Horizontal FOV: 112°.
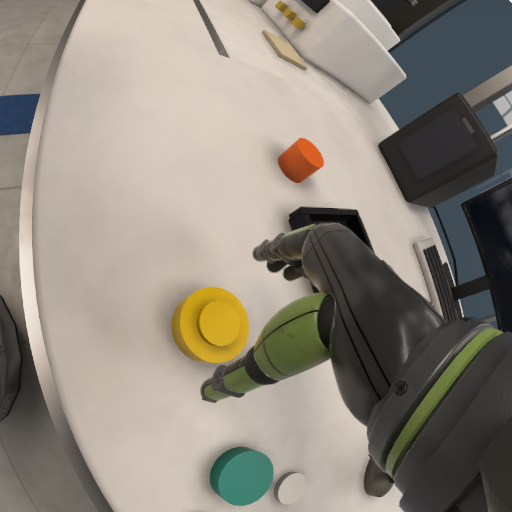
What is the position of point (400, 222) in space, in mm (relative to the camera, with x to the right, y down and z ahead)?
(432, -100, 700)

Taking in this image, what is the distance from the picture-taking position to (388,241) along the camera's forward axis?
23.05 inches

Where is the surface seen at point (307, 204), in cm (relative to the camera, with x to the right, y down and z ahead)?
(8.5, -8.5, 42.2)

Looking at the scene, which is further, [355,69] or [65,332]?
[355,69]

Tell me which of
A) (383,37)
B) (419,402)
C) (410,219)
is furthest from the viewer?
(383,37)

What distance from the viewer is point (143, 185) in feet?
0.84

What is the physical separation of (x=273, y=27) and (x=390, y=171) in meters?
0.79

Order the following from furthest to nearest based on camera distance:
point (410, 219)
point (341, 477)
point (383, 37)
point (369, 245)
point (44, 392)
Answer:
point (383, 37), point (410, 219), point (369, 245), point (341, 477), point (44, 392)

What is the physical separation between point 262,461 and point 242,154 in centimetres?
39.2

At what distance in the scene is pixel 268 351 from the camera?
0.351 ft

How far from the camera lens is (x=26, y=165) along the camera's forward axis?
210mm

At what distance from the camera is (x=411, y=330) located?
0.07 m

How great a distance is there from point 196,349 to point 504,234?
41.65 inches

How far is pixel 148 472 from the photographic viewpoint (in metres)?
0.16

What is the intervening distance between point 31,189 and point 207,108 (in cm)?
28.1

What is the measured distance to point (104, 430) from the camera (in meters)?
0.15

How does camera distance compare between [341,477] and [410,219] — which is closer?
[341,477]

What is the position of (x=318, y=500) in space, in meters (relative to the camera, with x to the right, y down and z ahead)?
(0.083, 0.323, 0.233)

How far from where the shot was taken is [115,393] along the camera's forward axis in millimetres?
174

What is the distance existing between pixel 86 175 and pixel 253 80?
0.44 meters

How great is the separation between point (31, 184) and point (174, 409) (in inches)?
11.09

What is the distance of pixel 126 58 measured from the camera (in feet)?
0.98
